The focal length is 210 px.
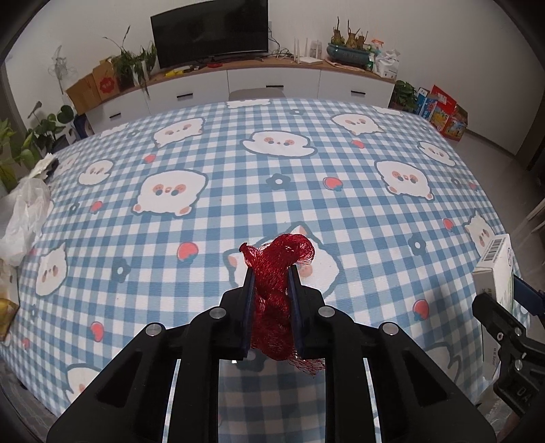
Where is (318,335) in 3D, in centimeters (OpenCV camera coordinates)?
(1.7, 3.9, 6.5)

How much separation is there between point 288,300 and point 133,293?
0.169m

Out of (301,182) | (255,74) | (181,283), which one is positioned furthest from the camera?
(255,74)

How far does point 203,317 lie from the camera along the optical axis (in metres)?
0.069

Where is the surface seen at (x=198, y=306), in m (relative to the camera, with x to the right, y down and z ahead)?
(-0.065, 0.075, 0.171)

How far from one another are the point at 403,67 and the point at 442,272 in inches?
73.06

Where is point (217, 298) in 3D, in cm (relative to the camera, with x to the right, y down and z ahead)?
(-4.8, 6.7, 17.7)

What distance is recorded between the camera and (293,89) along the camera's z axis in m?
1.122

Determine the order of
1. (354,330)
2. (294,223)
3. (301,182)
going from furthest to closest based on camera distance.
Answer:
(301,182)
(294,223)
(354,330)

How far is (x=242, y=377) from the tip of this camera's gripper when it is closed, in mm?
94

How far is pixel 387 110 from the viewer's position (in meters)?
0.408

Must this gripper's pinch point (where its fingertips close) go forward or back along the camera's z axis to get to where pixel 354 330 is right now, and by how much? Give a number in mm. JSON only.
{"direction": "back", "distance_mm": 69}

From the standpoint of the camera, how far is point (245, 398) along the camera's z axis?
0.415 ft

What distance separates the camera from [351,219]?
0.225 metres

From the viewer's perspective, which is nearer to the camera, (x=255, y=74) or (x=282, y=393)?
(x=282, y=393)

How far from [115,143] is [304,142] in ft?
1.256

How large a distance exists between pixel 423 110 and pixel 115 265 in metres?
2.181

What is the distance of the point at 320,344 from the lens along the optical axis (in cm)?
6.1

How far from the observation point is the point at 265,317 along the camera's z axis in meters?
0.104

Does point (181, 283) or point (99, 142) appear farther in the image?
point (99, 142)

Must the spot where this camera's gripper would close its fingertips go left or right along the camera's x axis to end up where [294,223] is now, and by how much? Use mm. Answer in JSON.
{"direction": "right", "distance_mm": 25}

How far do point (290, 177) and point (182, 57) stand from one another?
4.470ft

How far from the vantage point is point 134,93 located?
0.959m

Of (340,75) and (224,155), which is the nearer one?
(224,155)

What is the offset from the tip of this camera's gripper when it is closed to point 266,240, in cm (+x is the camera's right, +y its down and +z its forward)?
(-0.4, -1.8, 8.0)

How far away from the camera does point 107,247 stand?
20.1 cm

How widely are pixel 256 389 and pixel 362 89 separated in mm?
1567
